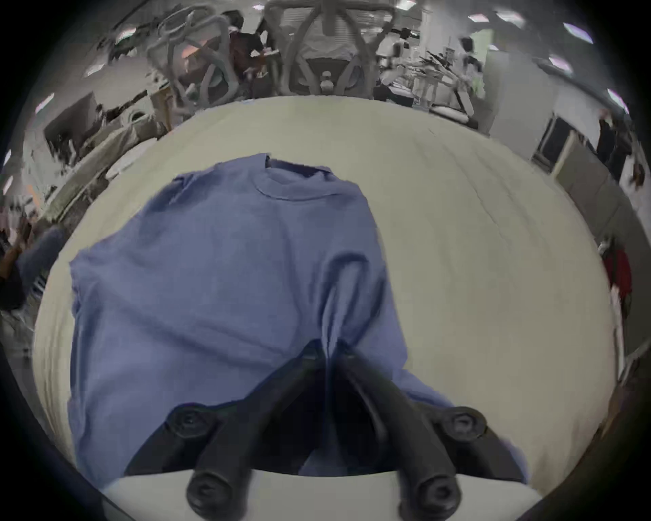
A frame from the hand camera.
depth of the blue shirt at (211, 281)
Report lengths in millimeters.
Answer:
139
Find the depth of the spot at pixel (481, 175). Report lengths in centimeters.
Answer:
30.0
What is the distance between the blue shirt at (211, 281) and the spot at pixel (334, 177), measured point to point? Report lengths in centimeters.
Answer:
17.0
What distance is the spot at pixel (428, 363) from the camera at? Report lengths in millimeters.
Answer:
120
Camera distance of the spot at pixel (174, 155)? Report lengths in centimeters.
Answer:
31.6
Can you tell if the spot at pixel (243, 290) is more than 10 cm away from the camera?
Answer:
Yes.
